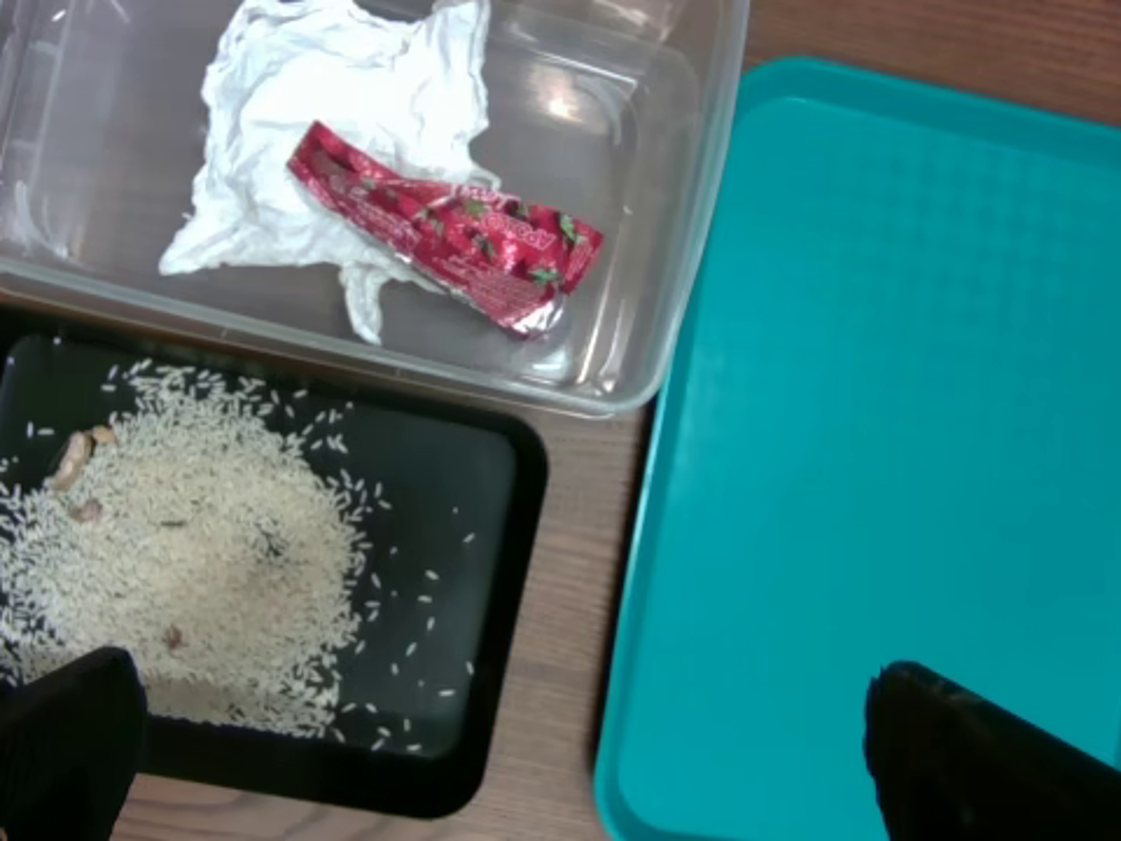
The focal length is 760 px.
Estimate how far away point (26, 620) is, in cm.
35.6
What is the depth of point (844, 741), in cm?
39.5
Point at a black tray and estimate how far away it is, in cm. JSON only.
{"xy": [456, 456], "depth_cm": 37.5}
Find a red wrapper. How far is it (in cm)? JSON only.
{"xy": [510, 253], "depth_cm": 33.8}
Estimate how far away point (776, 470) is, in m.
0.39
